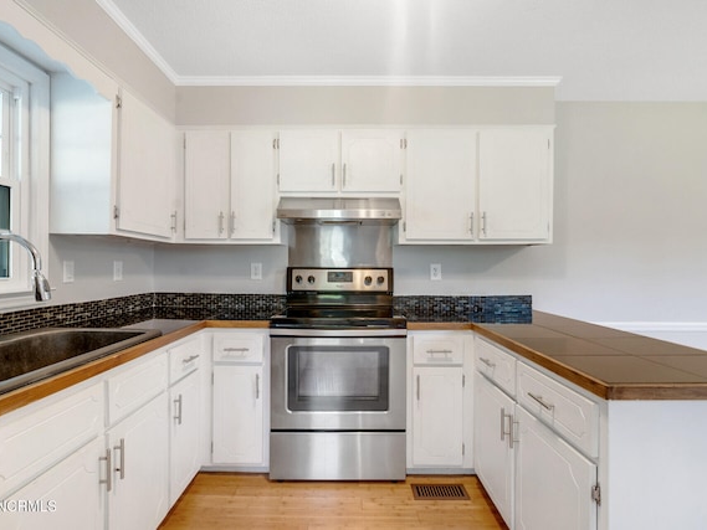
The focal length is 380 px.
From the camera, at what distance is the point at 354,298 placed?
267 centimetres

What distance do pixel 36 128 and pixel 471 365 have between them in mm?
2508

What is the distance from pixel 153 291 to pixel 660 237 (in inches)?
148

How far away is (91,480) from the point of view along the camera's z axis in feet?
3.95

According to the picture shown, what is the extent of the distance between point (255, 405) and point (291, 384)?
0.86 feet

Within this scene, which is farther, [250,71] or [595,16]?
[250,71]

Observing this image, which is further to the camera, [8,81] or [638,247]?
[638,247]

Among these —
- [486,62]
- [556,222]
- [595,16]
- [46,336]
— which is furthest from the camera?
[556,222]

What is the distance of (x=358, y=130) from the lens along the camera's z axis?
245 cm

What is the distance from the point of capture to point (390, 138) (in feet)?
8.03

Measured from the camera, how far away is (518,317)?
2411 mm

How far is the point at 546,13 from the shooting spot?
72.8 inches

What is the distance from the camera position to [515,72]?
241cm

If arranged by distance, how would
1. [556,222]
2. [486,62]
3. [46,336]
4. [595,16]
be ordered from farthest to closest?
[556,222]
[486,62]
[595,16]
[46,336]

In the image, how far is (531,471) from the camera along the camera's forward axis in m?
1.50

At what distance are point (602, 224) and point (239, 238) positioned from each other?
2.62 meters

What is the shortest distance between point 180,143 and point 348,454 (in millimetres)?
2201

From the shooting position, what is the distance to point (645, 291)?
9.31 ft

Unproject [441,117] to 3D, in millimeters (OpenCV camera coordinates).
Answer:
(578, -974, 2491)

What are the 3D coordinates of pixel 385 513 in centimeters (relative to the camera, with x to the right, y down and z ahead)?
(16, 126, 191)

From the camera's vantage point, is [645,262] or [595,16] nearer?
[595,16]

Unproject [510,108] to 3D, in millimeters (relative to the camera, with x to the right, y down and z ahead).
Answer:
(1025, -1028, 2493)

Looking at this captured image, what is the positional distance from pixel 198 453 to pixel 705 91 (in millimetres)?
4100
